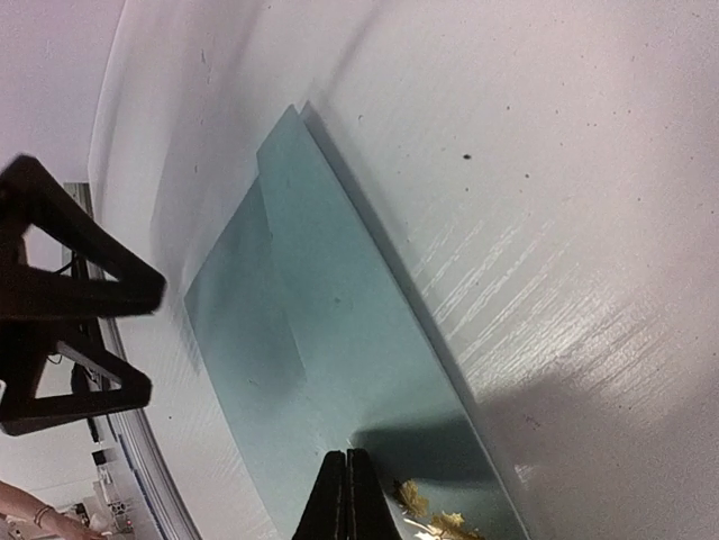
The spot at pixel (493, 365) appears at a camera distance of 7 cm.
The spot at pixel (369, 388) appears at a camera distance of 9 cm.
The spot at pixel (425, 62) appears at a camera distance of 7 cm.
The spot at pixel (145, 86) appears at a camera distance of 23 cm.
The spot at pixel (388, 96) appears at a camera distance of 8 cm.
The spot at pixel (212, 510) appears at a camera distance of 20 cm.
